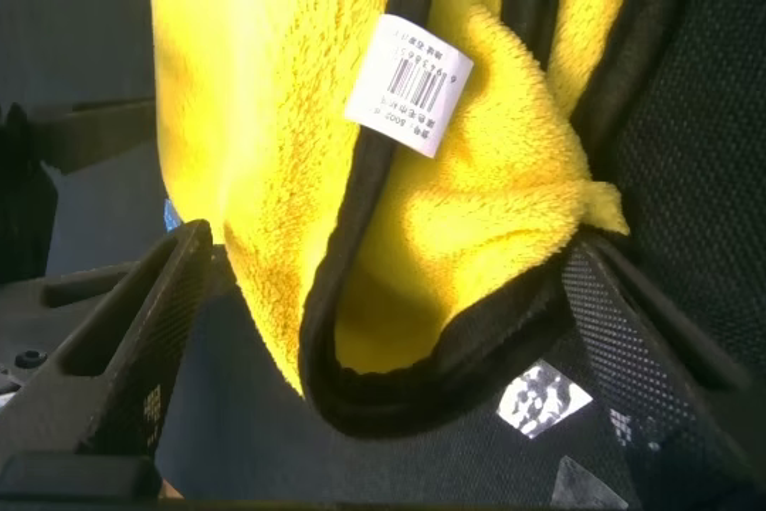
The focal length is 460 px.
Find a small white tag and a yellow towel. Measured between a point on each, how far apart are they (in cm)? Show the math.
Small white tag: pixel (409, 87), depth ≈ 9.6 cm
Yellow towel: pixel (288, 213), depth ≈ 11.0 cm
Offset in the image plane ≈ 3.6 cm
Depth offset = 11.0 - 9.6 = 1.4 cm
Total distance = √(offset in the image plane² + depth offset²) = √(3.6² + 1.4²) = 3.9 cm
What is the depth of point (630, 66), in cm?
10.7
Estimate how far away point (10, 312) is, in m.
0.121
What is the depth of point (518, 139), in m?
0.099
